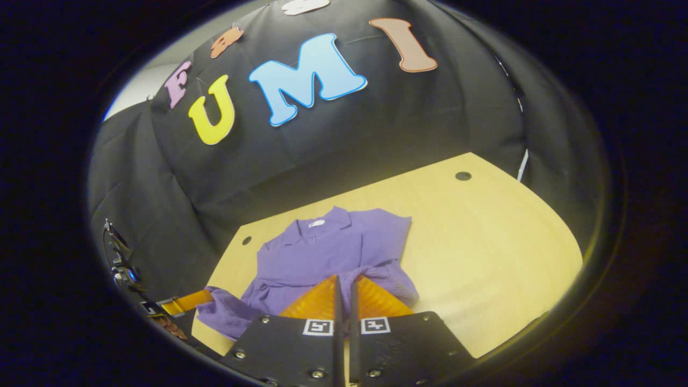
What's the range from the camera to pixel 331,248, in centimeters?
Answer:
40 cm.
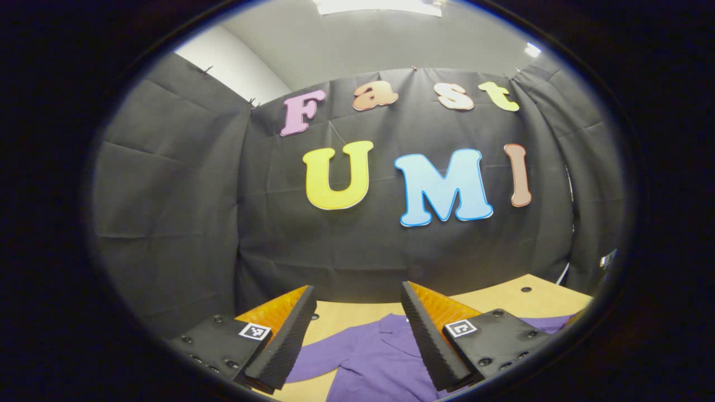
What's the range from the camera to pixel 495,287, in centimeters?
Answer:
55 cm.
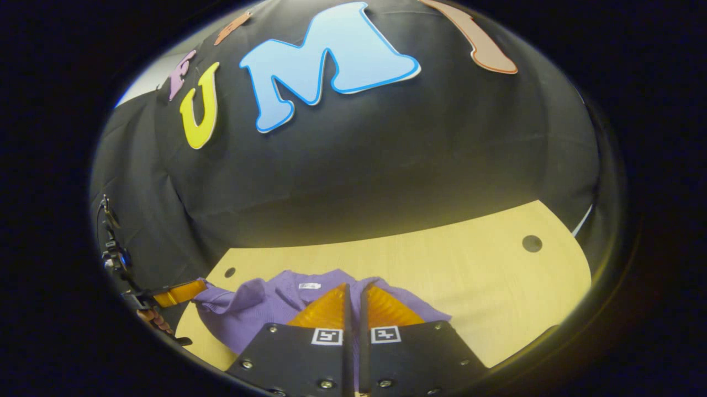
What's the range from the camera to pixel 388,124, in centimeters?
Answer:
27 cm.
